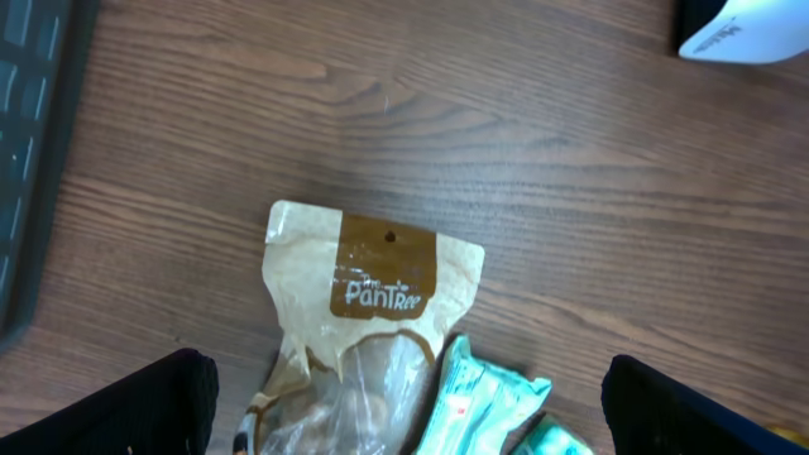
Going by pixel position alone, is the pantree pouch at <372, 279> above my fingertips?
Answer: yes
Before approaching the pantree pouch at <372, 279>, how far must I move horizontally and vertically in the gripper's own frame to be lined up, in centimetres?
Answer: 2.0 left and 6.8 down
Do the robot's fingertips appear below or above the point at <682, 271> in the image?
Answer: below
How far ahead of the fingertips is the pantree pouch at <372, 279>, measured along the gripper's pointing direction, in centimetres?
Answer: 14.3
